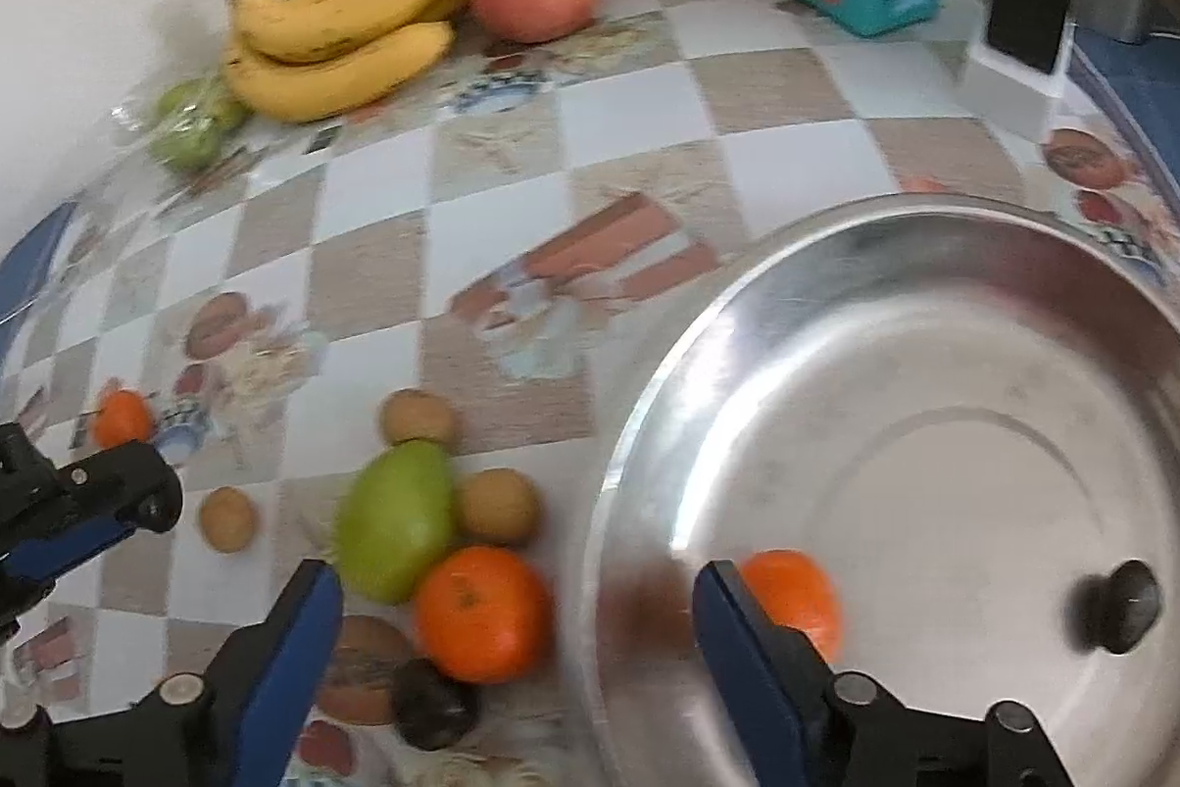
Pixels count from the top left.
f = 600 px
Sweeping sideways from the photo's centre, which direction gets you to the edge without ever passing the green fruit seen at [397, 511], left or right? Right.
Relative to the steel bowl seen at [936, 396], is the camera's pointing error a rightward one? No.
Was the camera aimed too far right to have the green fruit seen at [397, 511] centred? Yes.
